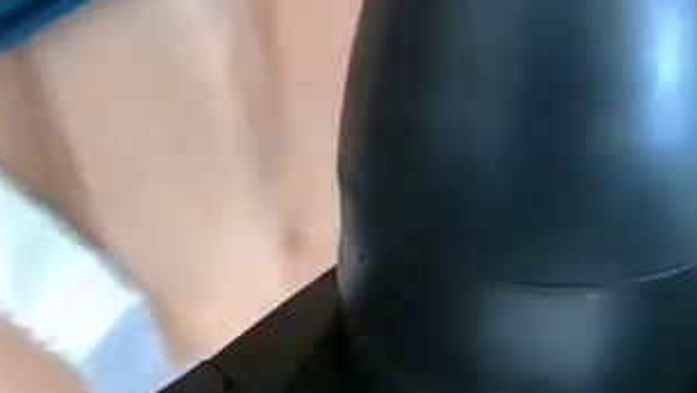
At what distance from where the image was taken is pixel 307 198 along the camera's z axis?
15.9 cm

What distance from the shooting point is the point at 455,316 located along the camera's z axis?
0.072m

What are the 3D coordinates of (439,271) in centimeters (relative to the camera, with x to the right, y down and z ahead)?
(0.9, 0.7, 7.2)

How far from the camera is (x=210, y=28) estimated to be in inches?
5.82

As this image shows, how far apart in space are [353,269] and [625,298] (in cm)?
2.9

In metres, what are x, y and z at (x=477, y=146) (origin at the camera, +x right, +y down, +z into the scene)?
(0.012, -0.005, 0.066)

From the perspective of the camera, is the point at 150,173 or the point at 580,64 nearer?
the point at 580,64

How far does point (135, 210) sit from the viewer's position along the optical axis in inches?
6.56

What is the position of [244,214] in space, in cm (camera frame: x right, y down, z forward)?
(-2.2, 0.4, 16.3)

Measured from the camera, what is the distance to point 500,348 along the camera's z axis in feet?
0.234

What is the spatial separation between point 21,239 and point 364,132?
123 mm

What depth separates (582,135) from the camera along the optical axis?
0.209 ft

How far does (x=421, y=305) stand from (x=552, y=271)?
14 mm

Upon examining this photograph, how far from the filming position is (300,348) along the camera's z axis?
0.258 ft

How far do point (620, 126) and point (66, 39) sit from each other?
12.3cm

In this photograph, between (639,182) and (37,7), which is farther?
(37,7)

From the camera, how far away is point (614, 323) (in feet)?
0.228

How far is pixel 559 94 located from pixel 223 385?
0.134 ft

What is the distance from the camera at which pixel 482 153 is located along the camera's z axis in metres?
0.066

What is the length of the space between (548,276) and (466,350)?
0.012 meters
